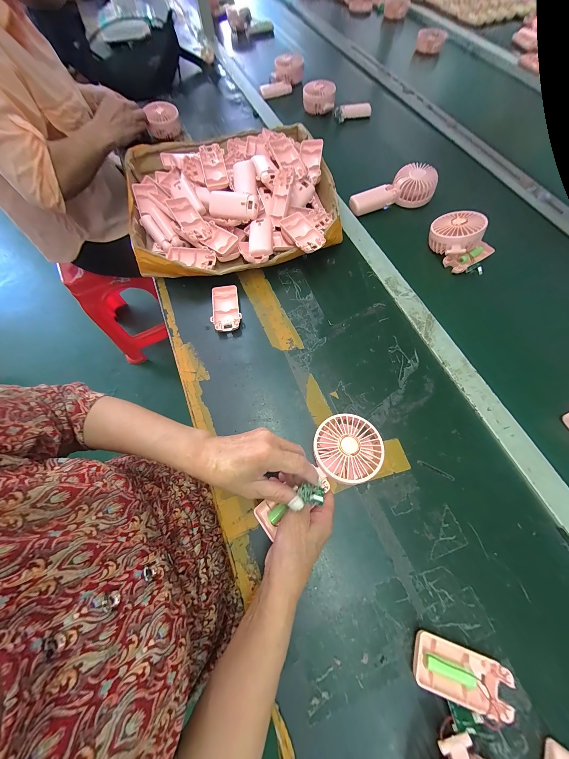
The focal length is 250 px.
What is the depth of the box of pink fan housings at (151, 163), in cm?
51.2
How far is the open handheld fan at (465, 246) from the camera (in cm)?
46.5
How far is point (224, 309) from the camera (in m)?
0.438
